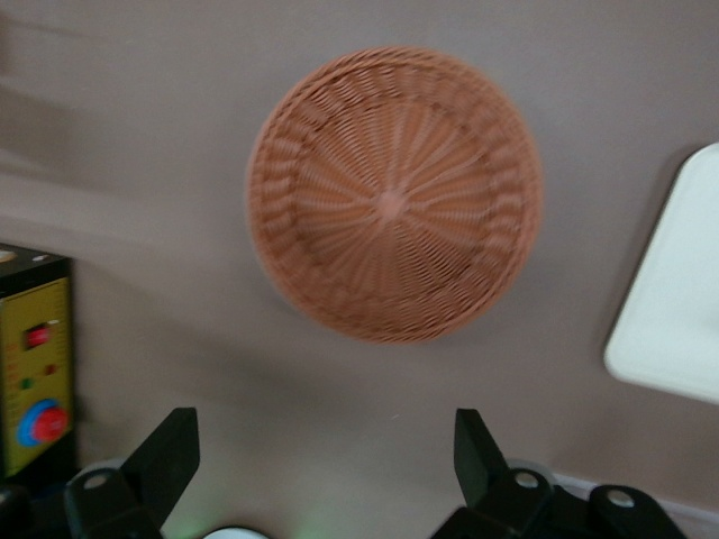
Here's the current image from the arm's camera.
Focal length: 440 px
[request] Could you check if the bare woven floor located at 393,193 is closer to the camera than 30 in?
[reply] yes
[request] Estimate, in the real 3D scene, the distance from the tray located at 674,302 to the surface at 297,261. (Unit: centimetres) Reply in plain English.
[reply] Going straight from the tray located at 674,302 to the surface at 297,261 covers 42.0 cm.
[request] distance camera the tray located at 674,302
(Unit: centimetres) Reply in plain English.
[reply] Along the camera's viewing axis, the tray located at 674,302 is 47.7 cm out.
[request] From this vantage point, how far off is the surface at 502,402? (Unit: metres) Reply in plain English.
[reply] The surface at 502,402 has a depth from the camera of 0.536 m.
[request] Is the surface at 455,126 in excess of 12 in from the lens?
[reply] yes
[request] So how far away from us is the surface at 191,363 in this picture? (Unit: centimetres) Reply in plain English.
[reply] The camera is separated from the surface at 191,363 by 57.7 cm.
